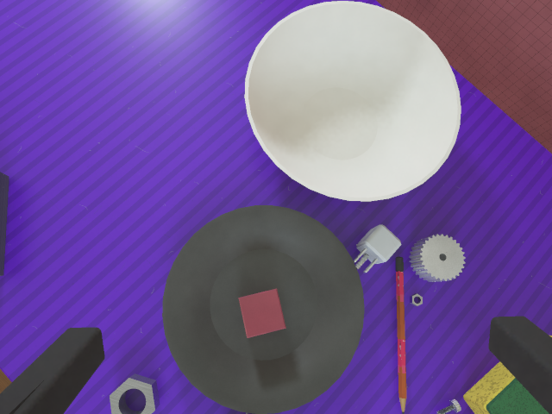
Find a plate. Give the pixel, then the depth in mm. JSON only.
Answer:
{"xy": [253, 266], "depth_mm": 338}

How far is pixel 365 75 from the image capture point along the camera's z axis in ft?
1.261

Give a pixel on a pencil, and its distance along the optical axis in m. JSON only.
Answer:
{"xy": [401, 332], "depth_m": 0.333}

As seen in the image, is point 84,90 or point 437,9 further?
point 437,9

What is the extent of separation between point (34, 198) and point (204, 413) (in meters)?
0.237

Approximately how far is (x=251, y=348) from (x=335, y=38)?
0.297 m

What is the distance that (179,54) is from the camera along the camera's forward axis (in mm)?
384

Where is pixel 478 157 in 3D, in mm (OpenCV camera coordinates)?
(204, -50, 386)

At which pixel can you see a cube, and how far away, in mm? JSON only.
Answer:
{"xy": [261, 313], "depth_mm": 299}

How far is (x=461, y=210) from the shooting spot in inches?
14.61

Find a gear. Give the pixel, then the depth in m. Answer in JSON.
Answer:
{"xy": [436, 258], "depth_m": 0.334}

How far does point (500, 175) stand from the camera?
0.383m

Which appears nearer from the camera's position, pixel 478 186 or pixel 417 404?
pixel 417 404

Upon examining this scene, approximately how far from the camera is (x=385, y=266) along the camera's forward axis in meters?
0.352

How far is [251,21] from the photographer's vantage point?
0.400 metres

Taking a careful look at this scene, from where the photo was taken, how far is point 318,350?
1.052 ft

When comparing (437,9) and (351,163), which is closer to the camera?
(351,163)

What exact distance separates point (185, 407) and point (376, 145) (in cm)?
28.9

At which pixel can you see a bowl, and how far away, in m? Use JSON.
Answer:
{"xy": [353, 101], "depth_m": 0.384}

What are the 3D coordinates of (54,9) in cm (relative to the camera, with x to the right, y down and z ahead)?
(-22.2, -19.8, 38.4)

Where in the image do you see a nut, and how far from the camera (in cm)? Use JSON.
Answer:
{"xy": [141, 385], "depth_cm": 29.7}

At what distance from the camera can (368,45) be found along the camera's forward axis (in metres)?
0.371

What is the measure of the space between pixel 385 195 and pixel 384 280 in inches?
3.49
